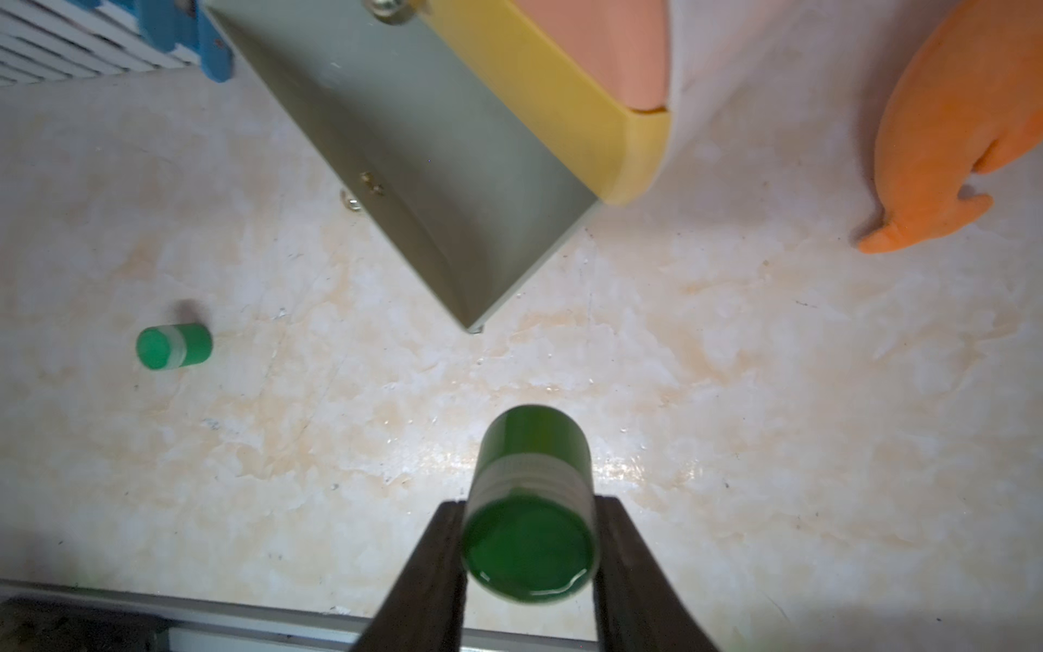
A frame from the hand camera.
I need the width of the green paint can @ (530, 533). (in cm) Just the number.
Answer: 2.9
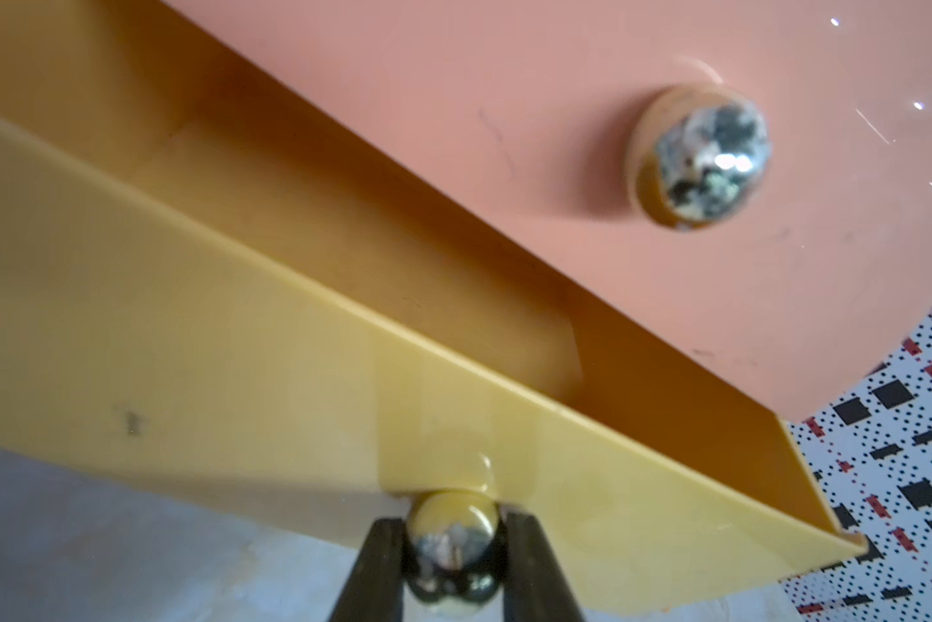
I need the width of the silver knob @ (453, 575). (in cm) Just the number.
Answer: 1.7
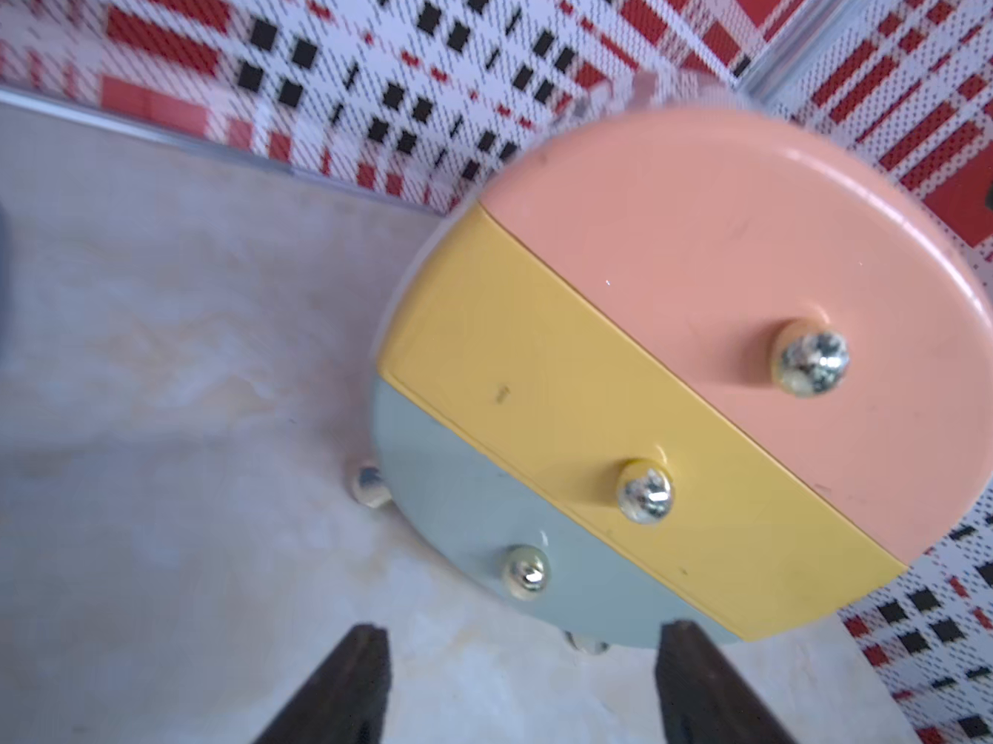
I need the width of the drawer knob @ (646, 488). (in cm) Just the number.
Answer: 2.0
